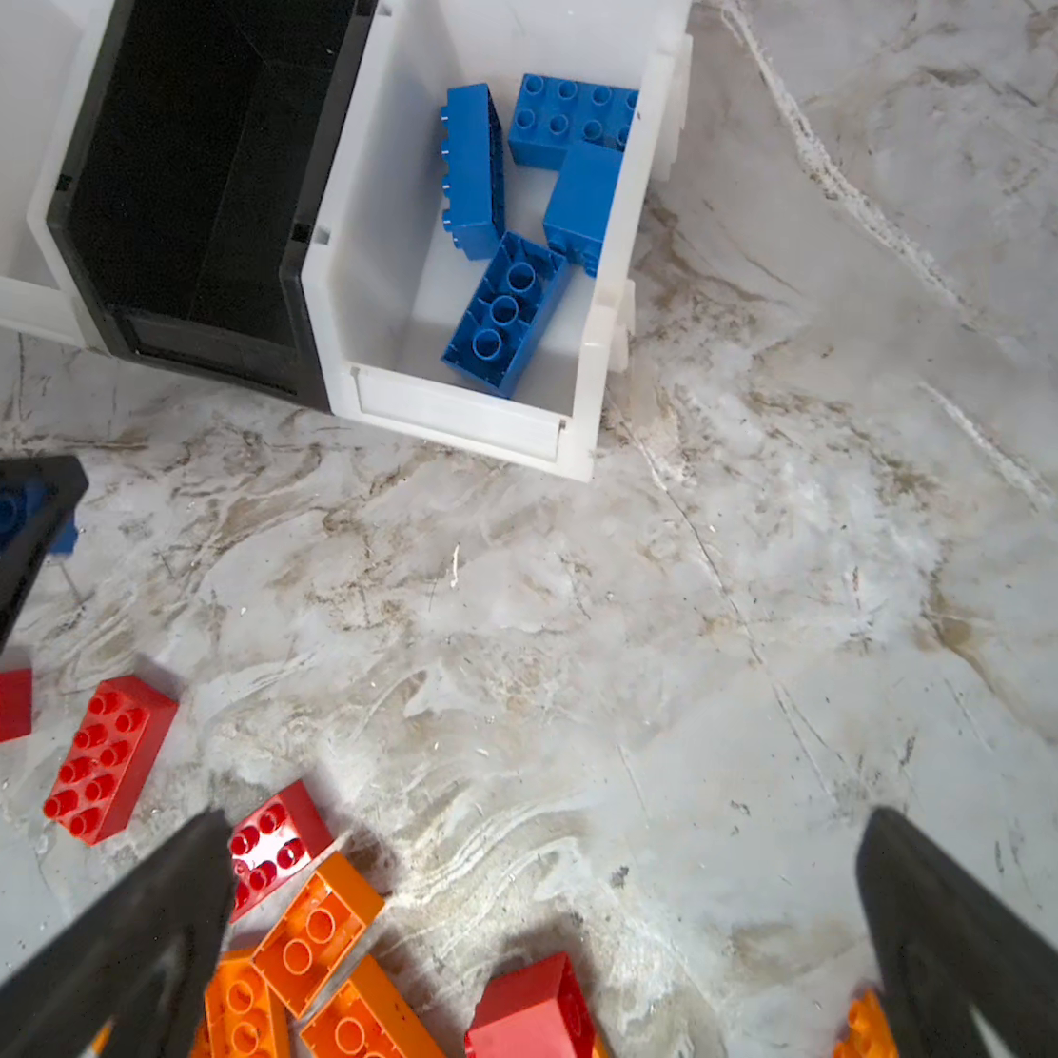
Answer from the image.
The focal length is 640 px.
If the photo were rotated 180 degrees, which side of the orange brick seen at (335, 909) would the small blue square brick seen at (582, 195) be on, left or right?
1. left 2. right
1
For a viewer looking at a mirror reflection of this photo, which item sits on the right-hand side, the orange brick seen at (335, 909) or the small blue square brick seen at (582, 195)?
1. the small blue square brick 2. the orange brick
2
